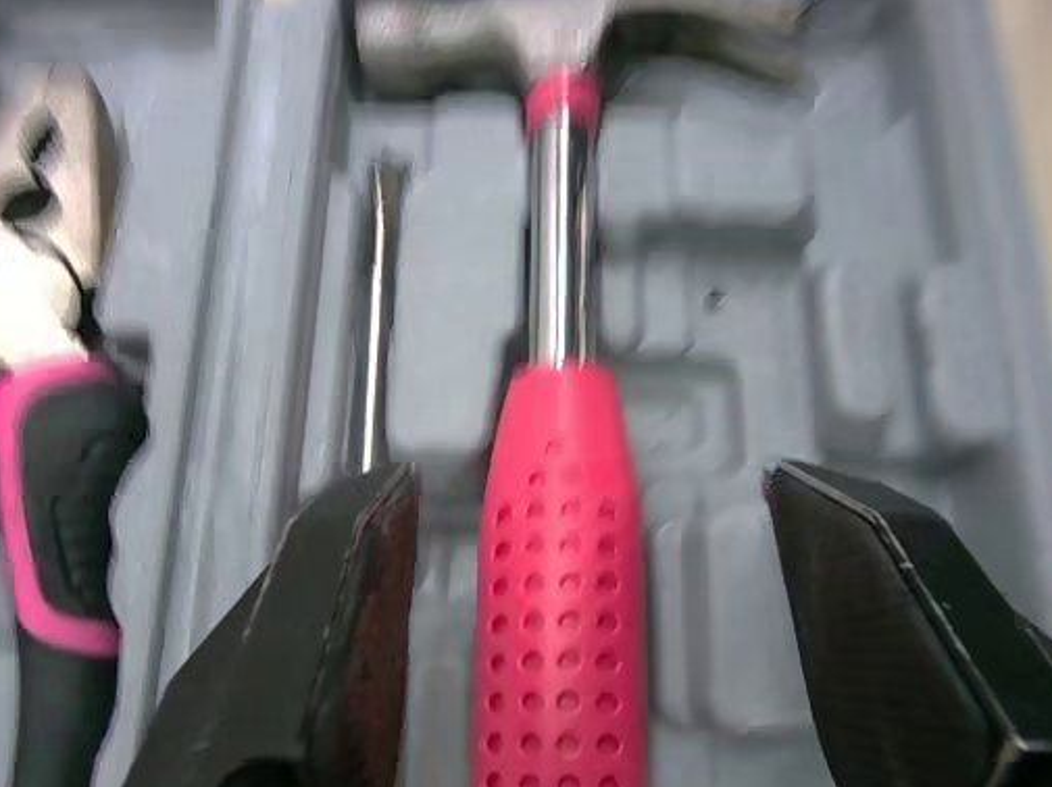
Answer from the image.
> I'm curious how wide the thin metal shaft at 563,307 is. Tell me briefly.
I'd estimate 0.010 m.
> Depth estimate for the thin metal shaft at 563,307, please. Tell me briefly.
Looks like 0.122 m.
